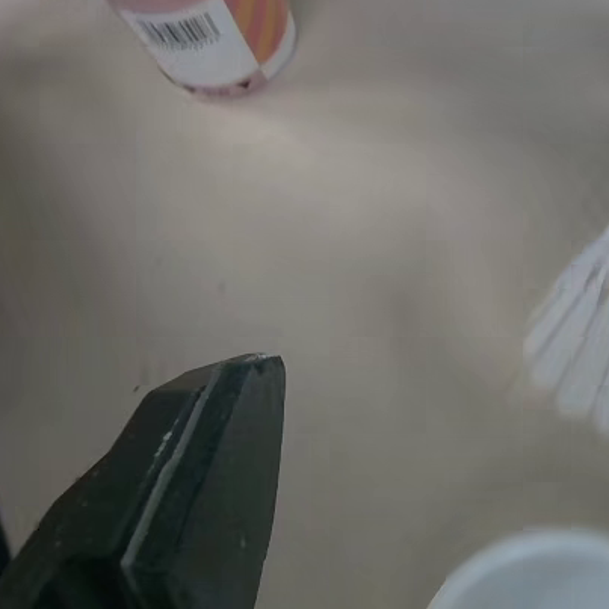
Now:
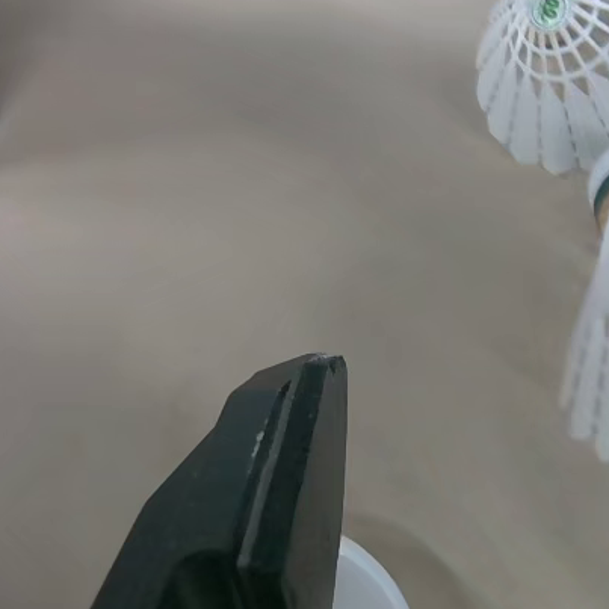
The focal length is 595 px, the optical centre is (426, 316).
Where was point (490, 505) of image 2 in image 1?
out of view
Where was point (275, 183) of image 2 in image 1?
[572, 167]
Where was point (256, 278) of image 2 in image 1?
[543, 267]
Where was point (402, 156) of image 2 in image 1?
out of view
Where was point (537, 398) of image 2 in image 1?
out of view
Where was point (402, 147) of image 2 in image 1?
out of view
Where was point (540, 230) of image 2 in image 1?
out of view
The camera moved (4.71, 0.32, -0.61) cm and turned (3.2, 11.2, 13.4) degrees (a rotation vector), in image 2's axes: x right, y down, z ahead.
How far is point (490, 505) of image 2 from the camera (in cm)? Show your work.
In image 1: out of view, so can't triangulate
Estimated depth: about 13.0 cm
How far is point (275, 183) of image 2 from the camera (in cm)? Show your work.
In image 1: (572, 167)
Lens distortion: small
Corrected for the turn = (572, 167) rotated by (-3.2, -11.2, -13.4) degrees = (420, 189)
Disparity in x = 420 - 275 = 145 px
Pixels from centre = 420 - 426 = -6 px
Depth = (focal length * move right - pixels from centre * move ahead) / disparity = (595 * 4.71 - (-6) * (-0.61)) / 145 = (2802.45 - 3.66) / 145 = 2798.79 / 145 = 19.3 cm
